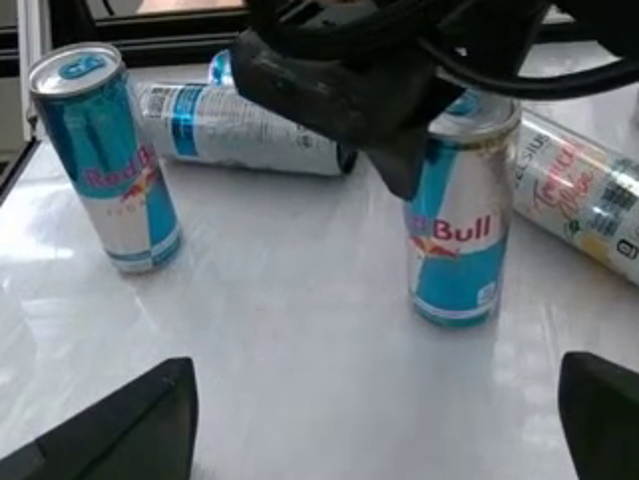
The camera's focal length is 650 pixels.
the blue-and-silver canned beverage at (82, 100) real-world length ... 13.7 cm
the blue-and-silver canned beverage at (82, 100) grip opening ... 4.8 cm
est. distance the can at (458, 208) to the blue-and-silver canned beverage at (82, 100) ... 19.8 cm
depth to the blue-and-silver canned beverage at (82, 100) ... 33.0 cm
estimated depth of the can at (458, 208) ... 29.3 cm
